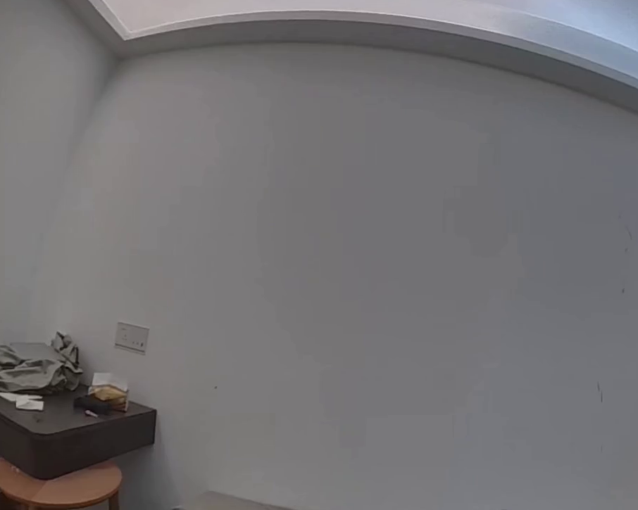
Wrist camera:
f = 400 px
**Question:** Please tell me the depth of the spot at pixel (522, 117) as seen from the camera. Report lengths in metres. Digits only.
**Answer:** 1.410

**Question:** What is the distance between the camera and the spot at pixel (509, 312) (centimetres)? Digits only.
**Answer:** 122.5

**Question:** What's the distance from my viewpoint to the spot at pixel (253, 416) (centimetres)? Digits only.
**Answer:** 136.0

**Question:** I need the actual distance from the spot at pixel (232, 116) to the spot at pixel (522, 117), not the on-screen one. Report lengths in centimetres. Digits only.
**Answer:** 117.8

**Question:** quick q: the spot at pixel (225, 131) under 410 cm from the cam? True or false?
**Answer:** True

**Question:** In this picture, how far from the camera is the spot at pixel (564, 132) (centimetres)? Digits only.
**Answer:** 135.3

